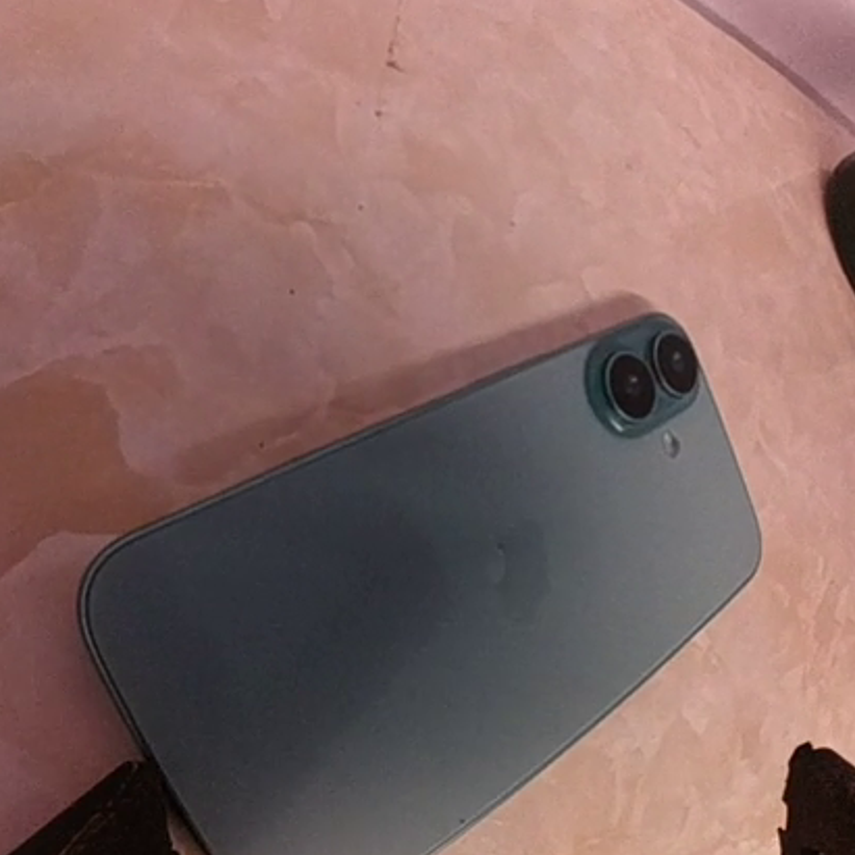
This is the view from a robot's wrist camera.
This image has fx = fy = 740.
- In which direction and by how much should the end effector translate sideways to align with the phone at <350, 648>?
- Left 0.019 m
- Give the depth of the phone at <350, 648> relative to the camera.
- Around 0.113 m
